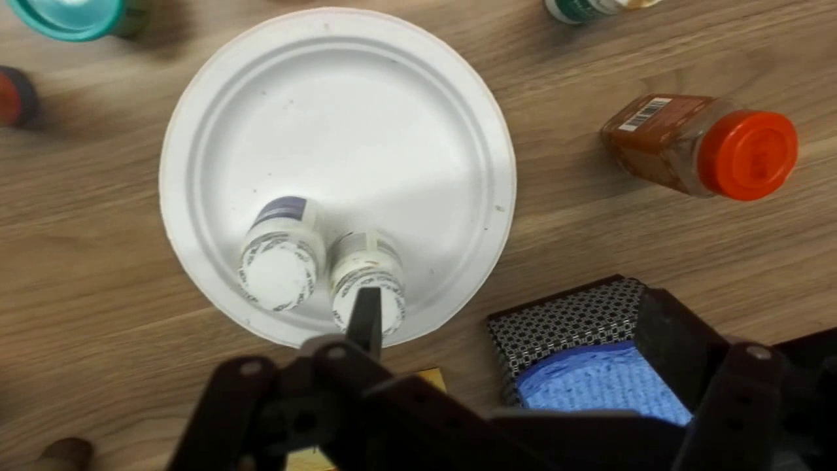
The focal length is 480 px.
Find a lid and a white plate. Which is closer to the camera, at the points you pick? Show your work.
Lid: pixel (748, 152), depth: about 23.3 cm
White plate: pixel (338, 112), depth: about 30.3 cm
Comparison: 23.3 < 30.3
Closer: lid
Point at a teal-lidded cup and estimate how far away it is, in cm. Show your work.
Position in the image: (70, 20)
Opposite edges: (23, 20), (148, 20)
Size in the image = 148 - 23 = 125 px
Real size: about 6.0 cm
Distance from the camera = focal length * real size / size in the image = 480 * 6.0 / 125 = 23.0 cm
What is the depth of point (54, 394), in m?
0.338
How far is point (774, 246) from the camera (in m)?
0.382
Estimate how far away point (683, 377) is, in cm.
13.3
